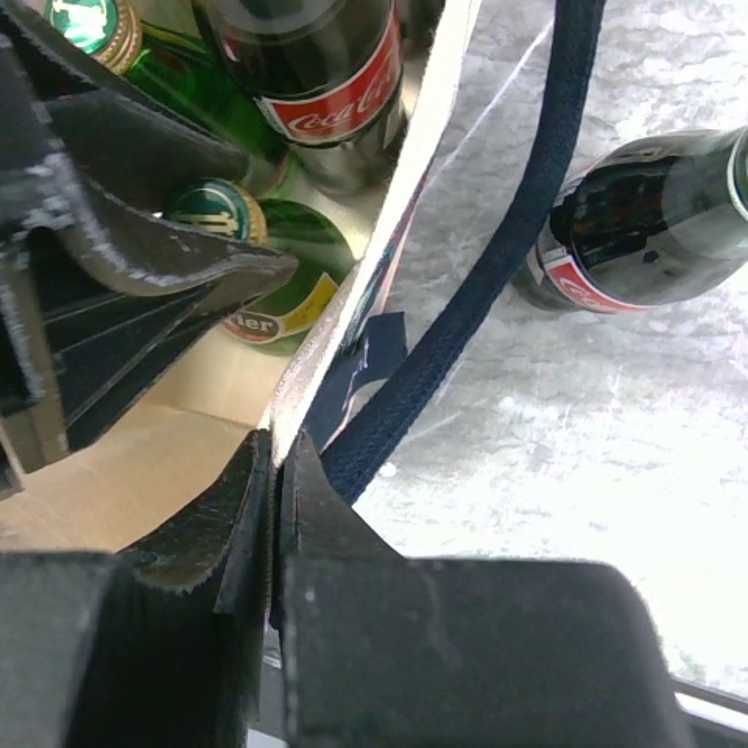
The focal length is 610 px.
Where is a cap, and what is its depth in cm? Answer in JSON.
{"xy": [215, 206], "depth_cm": 15.9}
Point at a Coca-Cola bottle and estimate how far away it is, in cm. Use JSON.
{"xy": [669, 214], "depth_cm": 15.6}
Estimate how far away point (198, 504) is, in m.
0.097
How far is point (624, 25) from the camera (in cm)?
32.6
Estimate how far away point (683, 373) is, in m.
0.337
